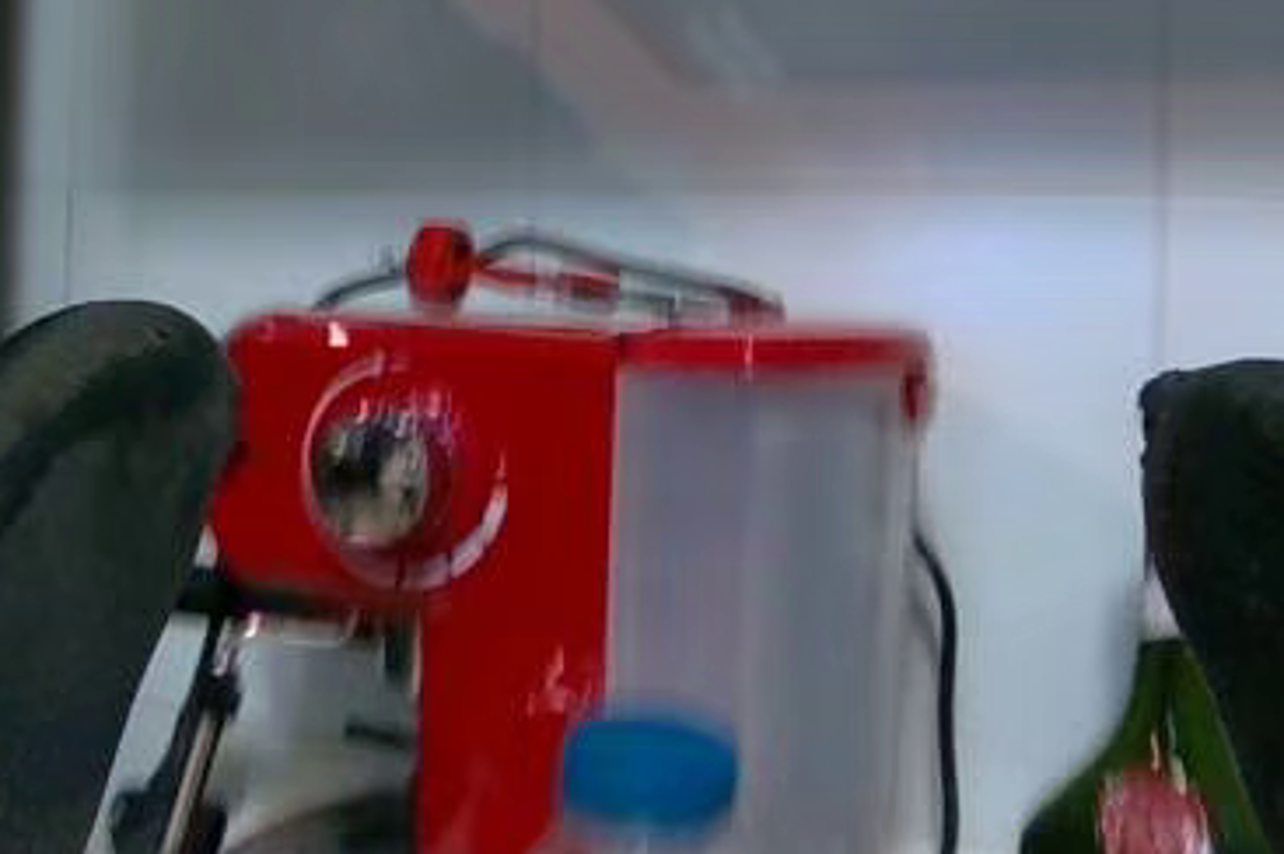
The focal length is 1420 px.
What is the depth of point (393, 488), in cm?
44.8
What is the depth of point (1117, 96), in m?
0.566
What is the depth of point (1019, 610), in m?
0.565
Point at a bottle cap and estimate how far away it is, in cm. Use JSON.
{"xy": [652, 778], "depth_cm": 22.9}
